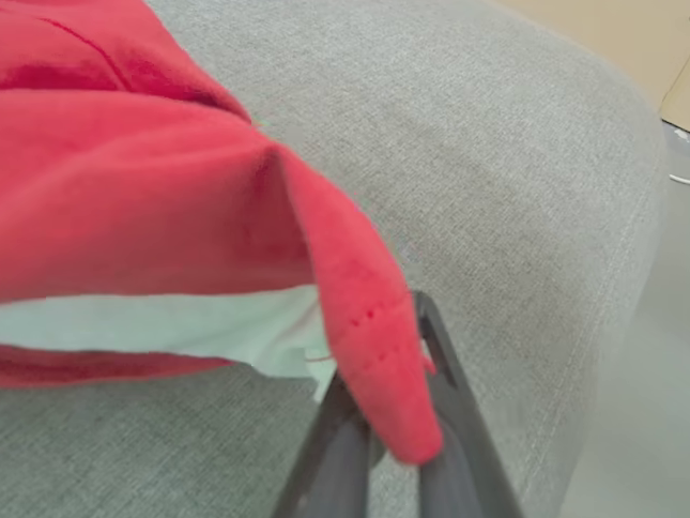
the camera and the spot at pixel (x=604, y=204) more than 10 cm apart? (yes/no)
Yes
How far is the spot at pixel (x=362, y=57) from me, looking through this camera (cm)? Digits only.
30.4
Q: distance between the spot at pixel (x=362, y=57) and the spot at pixel (x=444, y=165) (cm)? Digits only.
9.2
Please compare the spot at pixel (x=3, y=413) and the spot at pixel (x=382, y=35) and say which is nearer to the camera.
spot at pixel (x=3, y=413)
In the actual world, the spot at pixel (x=3, y=413) is how far from the spot at pixel (x=382, y=35) (cm)? Digits only.
28.9
Need to know the nearer one: the spot at pixel (x=476, y=275) or the spot at pixel (x=382, y=5).
spot at pixel (x=476, y=275)
